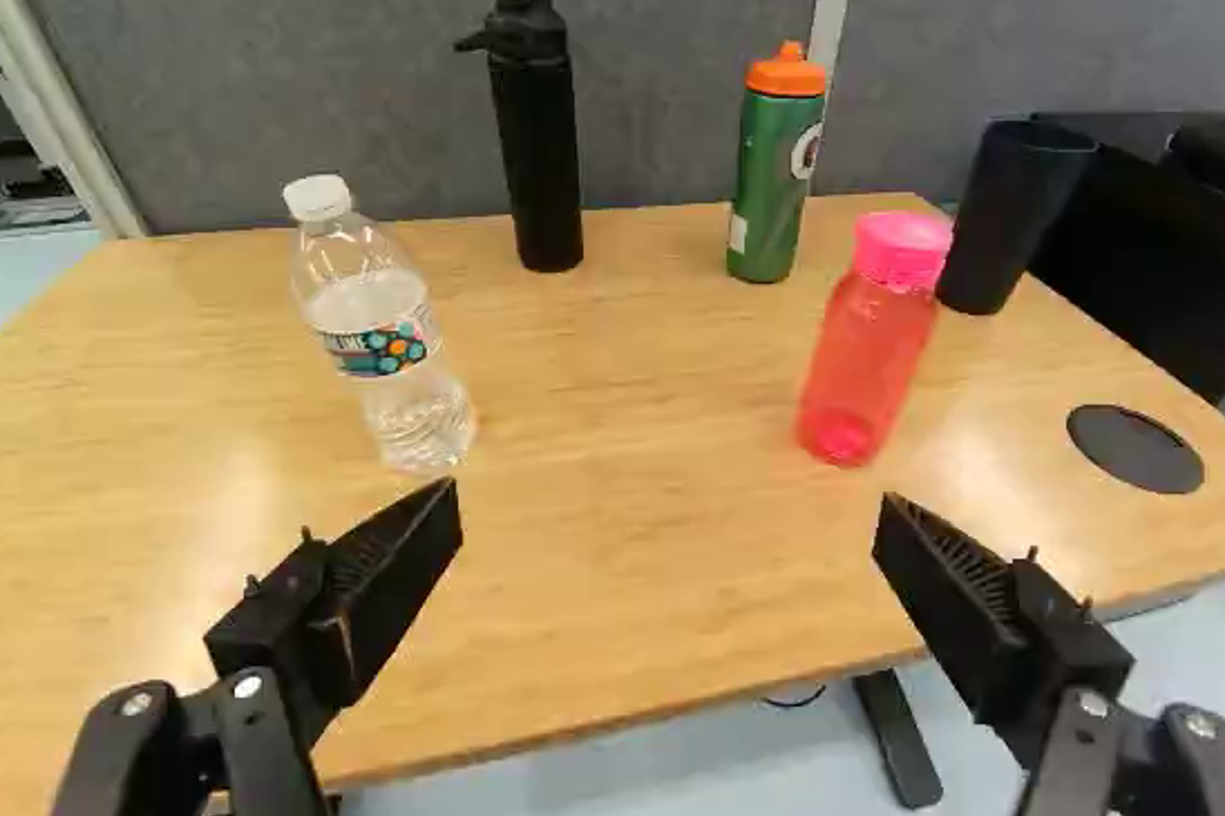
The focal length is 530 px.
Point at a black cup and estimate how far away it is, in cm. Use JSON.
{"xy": [1011, 213], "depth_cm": 47.2}
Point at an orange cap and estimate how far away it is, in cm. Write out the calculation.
Position in the image: (787, 74)
Opposite edges: (749, 68), (823, 68)
Apparent size = 823 − 749 = 74 px
True size ≈ 6.5 cm
Distance from the camera = focal length × true size / apparent size = 530 × 6.5 / 74 = 46.6 cm
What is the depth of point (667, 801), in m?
0.770
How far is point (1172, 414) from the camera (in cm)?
43.9
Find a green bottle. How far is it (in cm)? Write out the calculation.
Position in the image: (772, 197)
Opposite edges: (739, 157), (814, 167)
Apparent size = √((814 − 739)² + (167 − 157)²) = 76 px
True size ≈ 7.3 cm
Distance from the camera = focal length × true size / apparent size = 530 × 7.3 / 76 = 50.9 cm
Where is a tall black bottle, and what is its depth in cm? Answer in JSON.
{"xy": [537, 157], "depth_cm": 50.9}
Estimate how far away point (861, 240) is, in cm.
30.0
